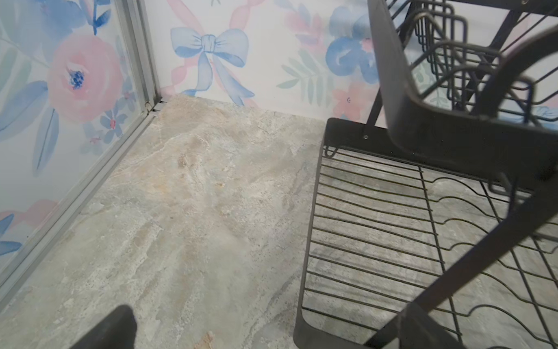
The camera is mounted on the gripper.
Tell me which of pixel 293,295 and pixel 396,83 sits nearer to the lens.

pixel 396,83

Pixel 537,138 and pixel 14,313: distance (metres)? Digits only.

0.392

How far is pixel 147,151 from pixel 265,12 (metres)? Digits only.

0.277

